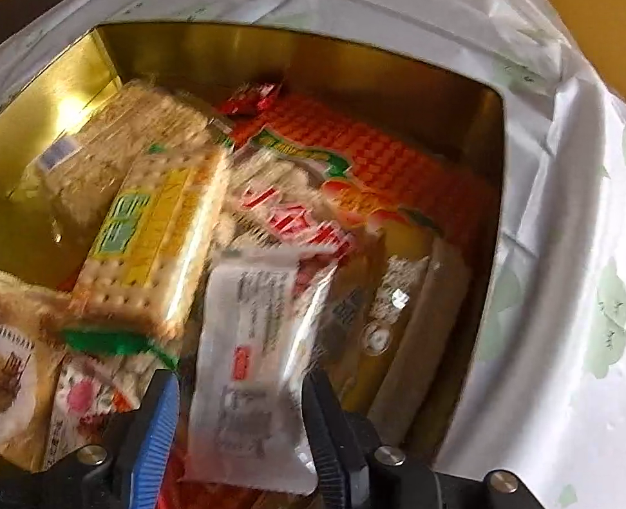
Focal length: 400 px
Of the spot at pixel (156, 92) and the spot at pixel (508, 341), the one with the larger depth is the spot at pixel (156, 92).
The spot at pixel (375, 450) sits 80 millimeters from the camera.
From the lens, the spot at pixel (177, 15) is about 291 millimeters away.
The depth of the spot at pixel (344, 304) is 144 millimeters.
